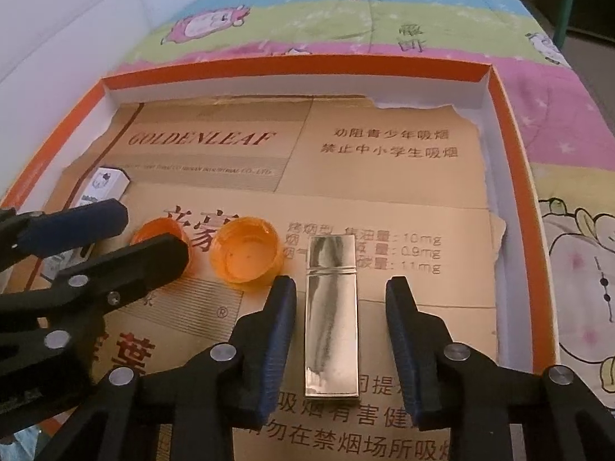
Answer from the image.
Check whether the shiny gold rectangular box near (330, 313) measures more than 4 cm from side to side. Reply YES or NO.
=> NO
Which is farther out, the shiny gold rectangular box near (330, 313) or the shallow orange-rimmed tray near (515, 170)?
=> The shallow orange-rimmed tray
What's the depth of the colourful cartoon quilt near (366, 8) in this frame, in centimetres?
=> 33.7 cm
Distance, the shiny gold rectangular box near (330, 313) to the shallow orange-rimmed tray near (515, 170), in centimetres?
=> 9.9 cm
